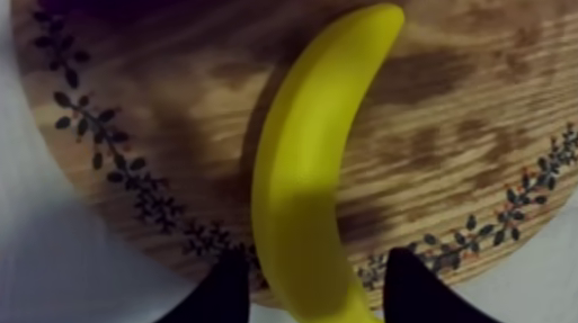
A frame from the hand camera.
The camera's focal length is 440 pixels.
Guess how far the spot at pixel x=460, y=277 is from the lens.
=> 8.4 inches from the camera.
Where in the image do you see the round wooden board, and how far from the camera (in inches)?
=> x=474, y=91, 8.1 inches
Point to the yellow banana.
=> x=310, y=182
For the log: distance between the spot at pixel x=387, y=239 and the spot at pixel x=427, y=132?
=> 2.2 inches
